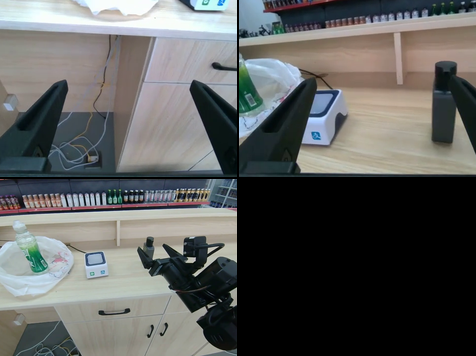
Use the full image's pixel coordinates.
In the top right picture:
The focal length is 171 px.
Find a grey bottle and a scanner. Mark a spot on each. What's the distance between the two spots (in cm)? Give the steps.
Grey bottle: pixel (444, 106), depth: about 25.6 cm
Scanner: pixel (323, 122), depth: about 31.1 cm
Gap in the image plane: about 20.1 cm
Depth gap = 31.1 - 25.6 = 5.5 cm
Distance = sqrt(gap in the image plane^2 + depth gap^2) = sqrt(20.1^2 + 5.5^2) = 20.8 cm
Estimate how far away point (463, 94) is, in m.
0.105
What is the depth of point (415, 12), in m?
1.801
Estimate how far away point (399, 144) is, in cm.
31.1
